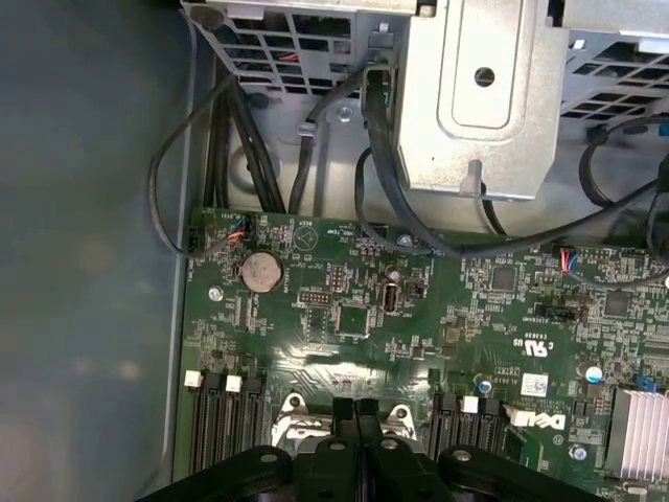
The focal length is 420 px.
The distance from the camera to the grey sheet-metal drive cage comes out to 125 mm.
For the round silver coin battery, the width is 21 mm.
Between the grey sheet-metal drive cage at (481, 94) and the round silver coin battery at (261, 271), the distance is 129 mm.
